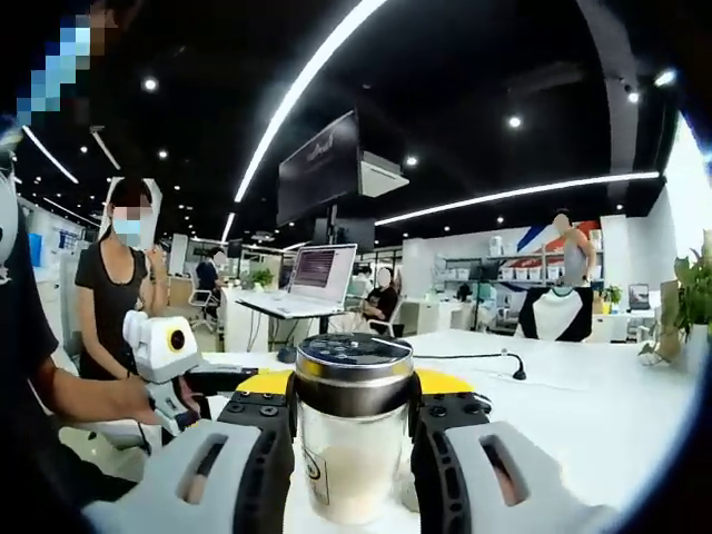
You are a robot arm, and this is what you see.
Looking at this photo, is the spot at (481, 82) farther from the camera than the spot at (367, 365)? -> Yes.
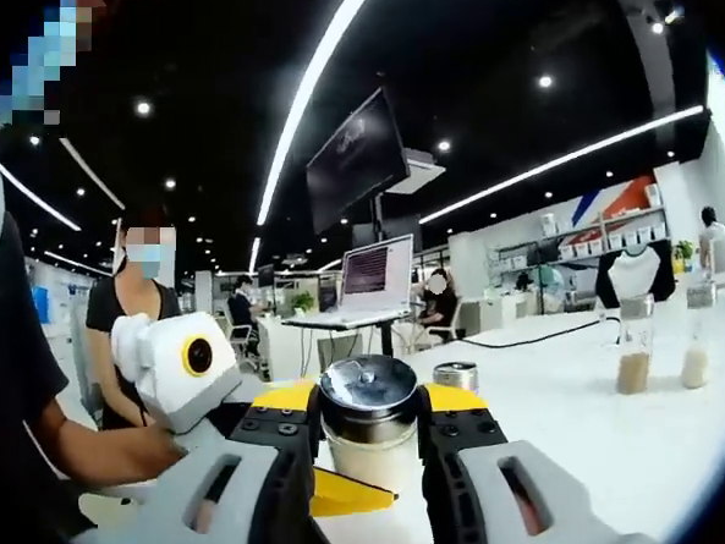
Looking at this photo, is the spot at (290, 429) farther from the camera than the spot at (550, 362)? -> No.
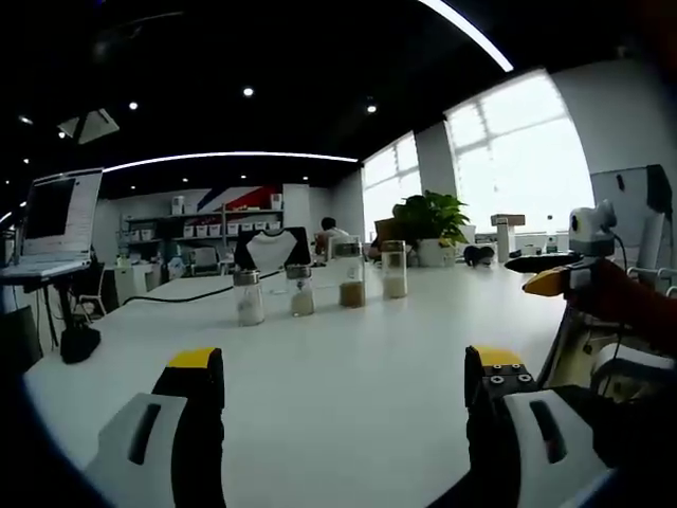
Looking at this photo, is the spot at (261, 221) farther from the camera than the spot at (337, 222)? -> No.
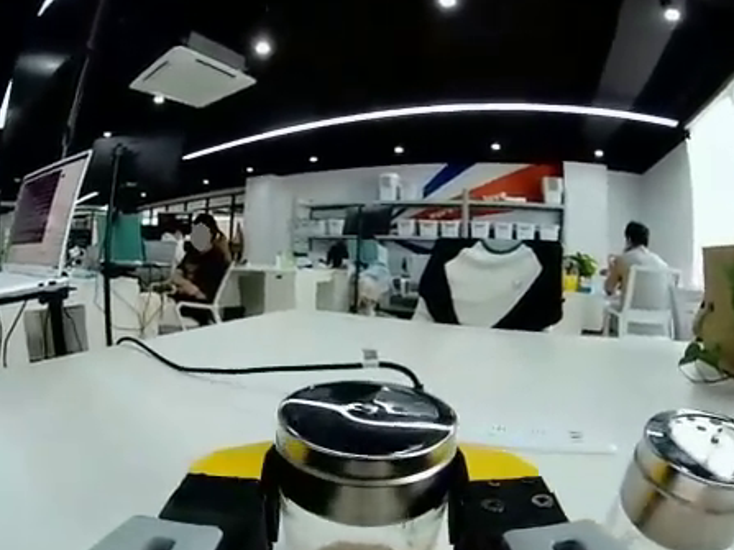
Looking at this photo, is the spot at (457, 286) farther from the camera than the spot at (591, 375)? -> Yes.
